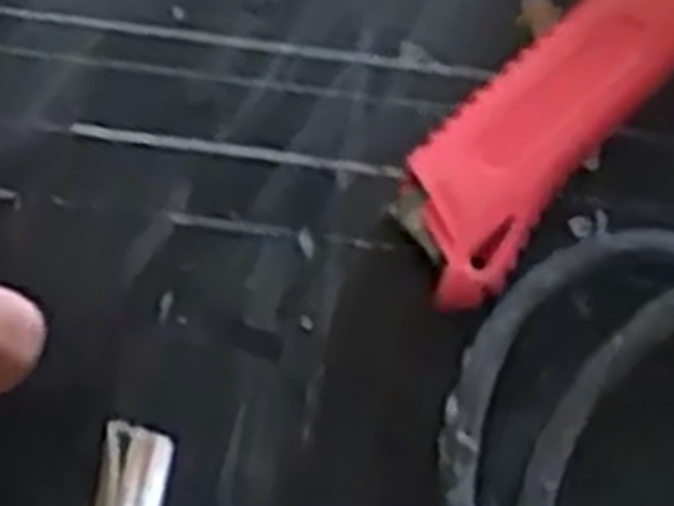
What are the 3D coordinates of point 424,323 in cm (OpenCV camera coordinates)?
(2.3, 1.9, 39.9)

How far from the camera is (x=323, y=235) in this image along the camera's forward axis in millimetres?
401

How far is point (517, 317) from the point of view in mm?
385

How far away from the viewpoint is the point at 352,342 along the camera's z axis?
15.59 inches

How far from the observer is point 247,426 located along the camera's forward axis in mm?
394

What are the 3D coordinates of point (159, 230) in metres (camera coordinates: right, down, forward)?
(-0.048, -0.006, 0.402)

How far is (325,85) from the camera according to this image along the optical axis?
40.9 cm

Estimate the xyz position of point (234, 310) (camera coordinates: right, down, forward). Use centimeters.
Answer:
(-2.7, 1.5, 39.7)

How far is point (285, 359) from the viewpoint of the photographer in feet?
1.287

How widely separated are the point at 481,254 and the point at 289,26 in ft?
0.280

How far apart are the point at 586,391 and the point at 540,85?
79 millimetres

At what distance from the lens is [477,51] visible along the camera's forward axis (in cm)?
41.2

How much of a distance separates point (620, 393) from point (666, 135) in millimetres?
72

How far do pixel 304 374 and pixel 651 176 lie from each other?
0.347ft

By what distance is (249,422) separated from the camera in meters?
0.394

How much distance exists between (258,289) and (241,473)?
0.048 meters

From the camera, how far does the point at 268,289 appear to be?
398 millimetres
